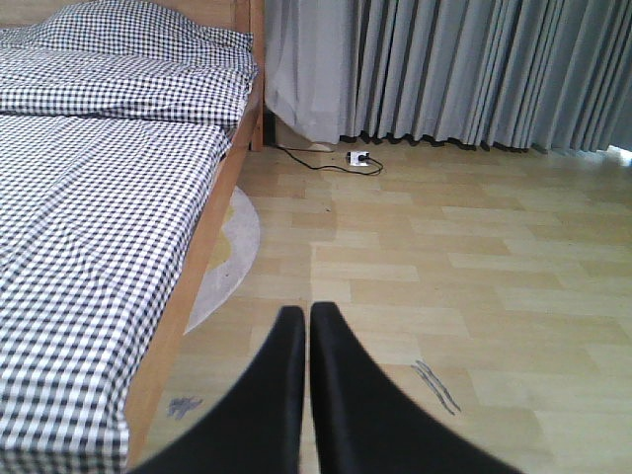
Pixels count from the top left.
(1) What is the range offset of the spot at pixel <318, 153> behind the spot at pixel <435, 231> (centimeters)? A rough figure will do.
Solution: 66
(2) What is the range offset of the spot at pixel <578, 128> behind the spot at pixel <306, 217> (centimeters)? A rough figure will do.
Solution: 69
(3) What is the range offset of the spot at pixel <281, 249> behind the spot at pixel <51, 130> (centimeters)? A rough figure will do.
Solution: 45
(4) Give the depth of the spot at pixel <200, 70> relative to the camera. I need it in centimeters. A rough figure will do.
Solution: 177
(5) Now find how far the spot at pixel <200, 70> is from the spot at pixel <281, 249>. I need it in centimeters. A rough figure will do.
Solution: 71
